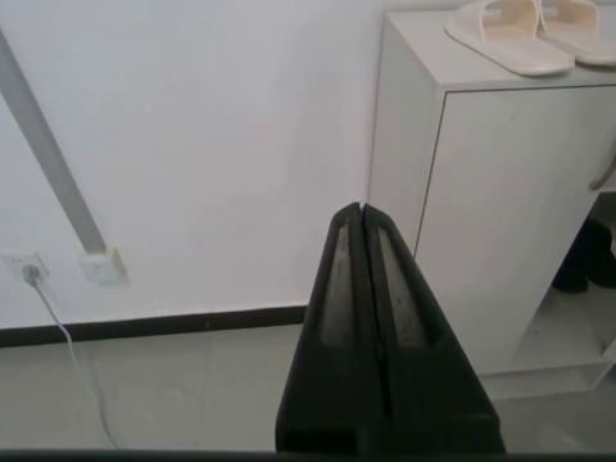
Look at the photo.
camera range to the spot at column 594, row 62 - 39 cm
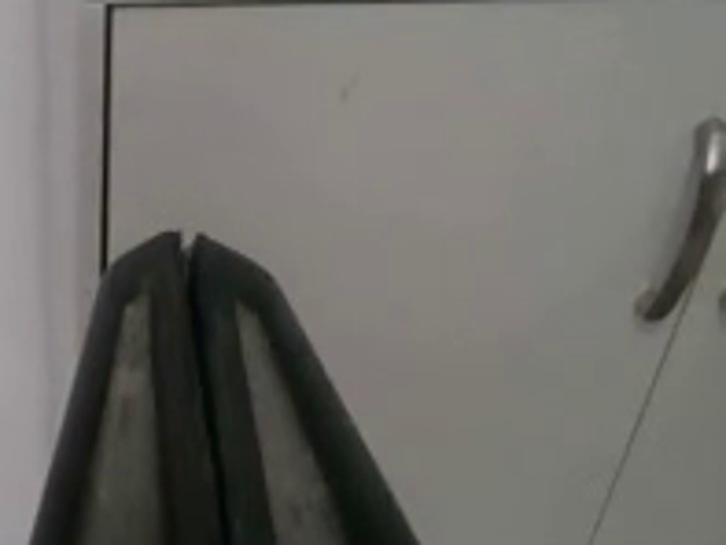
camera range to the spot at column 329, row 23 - 38 cm
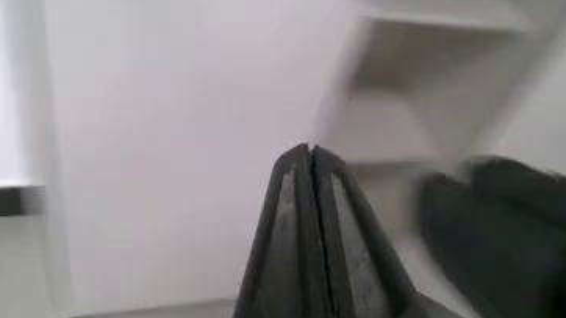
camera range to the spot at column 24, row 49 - 28 cm
